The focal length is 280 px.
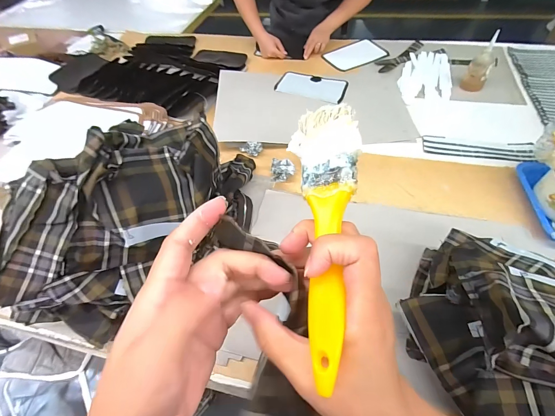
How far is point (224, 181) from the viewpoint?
62.0 centimetres

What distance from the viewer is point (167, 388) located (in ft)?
0.43

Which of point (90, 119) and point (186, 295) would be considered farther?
point (90, 119)

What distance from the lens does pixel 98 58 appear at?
1075 millimetres

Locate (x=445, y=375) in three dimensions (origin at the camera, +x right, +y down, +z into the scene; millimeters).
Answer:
(220, 219, 366)

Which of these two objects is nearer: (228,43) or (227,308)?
(227,308)

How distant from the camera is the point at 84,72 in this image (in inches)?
39.40

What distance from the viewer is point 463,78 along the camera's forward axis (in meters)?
0.87

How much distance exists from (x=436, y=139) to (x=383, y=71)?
362 millimetres

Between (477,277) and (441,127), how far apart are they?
1.872 feet

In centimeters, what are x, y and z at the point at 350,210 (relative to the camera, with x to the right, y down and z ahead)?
(15.9, 0.5, 60.6)

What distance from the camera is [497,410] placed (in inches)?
12.22

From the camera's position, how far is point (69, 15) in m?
1.66

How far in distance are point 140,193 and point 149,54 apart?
84.0cm

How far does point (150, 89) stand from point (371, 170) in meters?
0.75

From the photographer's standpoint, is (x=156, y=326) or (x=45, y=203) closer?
(x=156, y=326)

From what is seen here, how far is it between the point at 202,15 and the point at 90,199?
129.2cm

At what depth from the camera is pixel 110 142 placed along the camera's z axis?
1.398 ft

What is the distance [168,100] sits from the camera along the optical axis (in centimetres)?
87.7

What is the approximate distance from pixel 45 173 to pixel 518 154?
1.00 meters

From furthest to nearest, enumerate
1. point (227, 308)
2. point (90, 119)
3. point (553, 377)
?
point (90, 119) → point (553, 377) → point (227, 308)

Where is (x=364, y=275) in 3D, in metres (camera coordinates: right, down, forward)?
(0.046, 0.035, 0.147)

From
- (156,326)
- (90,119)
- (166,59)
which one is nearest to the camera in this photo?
(156,326)
